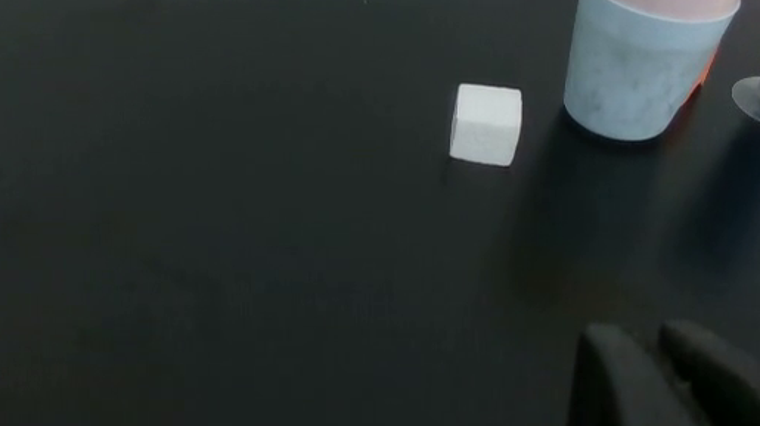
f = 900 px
1. Before the grasp: does the white block at (x=487, y=114) fit within a 20mm grip aperture?
no
2. Give the depth of the blue cup at (x=635, y=62) relative to the camera. Measure in mm.
472mm
